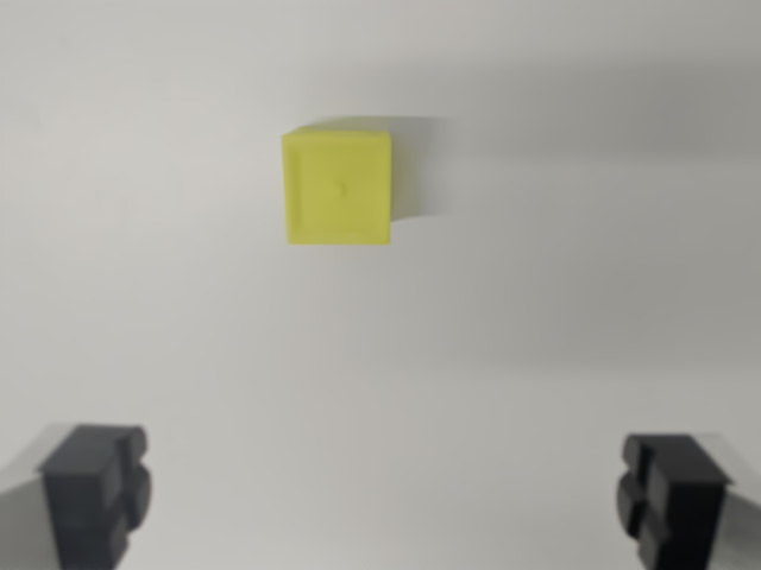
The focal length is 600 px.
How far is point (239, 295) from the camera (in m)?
0.373
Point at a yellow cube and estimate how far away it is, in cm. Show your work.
Location: (337, 171)
Edges: (336, 131), (336, 244)
Size in pixels = 244 − 131 = 113 px
True size ≈ 5.7 cm
Distance from the camera = focal length × true size ÷ size in pixels = 600 × 5.7 ÷ 113 = 30.3 cm
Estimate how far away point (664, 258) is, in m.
0.368
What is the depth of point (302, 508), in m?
0.417
